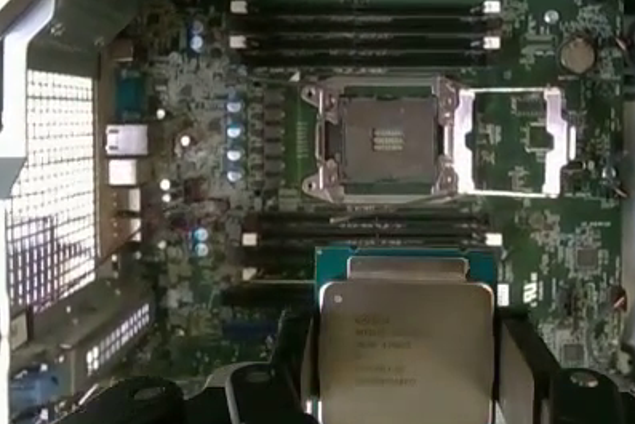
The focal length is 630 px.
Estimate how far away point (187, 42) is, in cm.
38.2
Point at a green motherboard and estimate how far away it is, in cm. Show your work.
Position in the image: (299, 138)
Opposite edges: (159, 189), (616, 169)
Size in pixels = sqrt((616 - 159)^2 + (189 - 169)^2) = 457 px
Actual size ≈ 27.5 cm
Distance = focal length * actual size / size in pixels = 630 * 27.5 / 457 = 37.9 cm
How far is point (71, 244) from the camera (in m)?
0.310
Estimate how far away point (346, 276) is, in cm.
16.2
